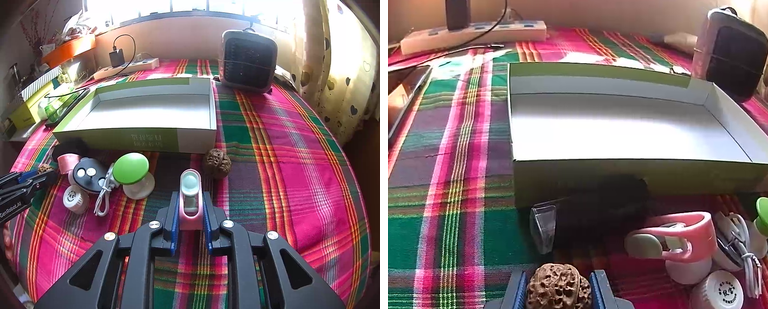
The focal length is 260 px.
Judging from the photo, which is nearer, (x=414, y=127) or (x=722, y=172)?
(x=722, y=172)

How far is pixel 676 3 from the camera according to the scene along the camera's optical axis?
559 millimetres

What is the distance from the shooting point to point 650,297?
0.120m

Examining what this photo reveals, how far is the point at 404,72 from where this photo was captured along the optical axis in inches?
10.92

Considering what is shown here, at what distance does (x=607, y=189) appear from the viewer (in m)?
0.139

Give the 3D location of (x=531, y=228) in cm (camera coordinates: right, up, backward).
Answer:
(-2.4, -3.9, -13.4)

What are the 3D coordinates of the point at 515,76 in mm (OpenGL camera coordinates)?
(-59, 78, -246)

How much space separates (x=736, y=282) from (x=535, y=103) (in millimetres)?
216

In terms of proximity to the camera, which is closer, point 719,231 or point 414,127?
point 719,231

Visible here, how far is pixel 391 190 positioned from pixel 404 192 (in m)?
0.012

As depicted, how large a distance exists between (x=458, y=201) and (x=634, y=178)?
10.7 cm

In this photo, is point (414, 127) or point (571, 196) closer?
point (571, 196)

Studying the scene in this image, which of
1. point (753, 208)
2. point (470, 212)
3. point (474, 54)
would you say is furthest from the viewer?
point (474, 54)

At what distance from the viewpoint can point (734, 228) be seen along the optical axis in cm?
14.7

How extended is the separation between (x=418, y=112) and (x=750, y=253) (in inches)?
11.68

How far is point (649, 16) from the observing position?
1.894 feet

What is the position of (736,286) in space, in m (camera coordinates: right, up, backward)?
(0.088, -0.065, -0.111)

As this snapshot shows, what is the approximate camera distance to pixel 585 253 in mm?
136

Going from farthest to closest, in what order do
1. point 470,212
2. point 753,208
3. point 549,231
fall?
point 753,208 → point 470,212 → point 549,231

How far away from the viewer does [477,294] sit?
4.28 inches

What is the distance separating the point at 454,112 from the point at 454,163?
0.248 ft

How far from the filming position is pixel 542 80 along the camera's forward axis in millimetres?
256

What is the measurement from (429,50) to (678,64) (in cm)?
44.1
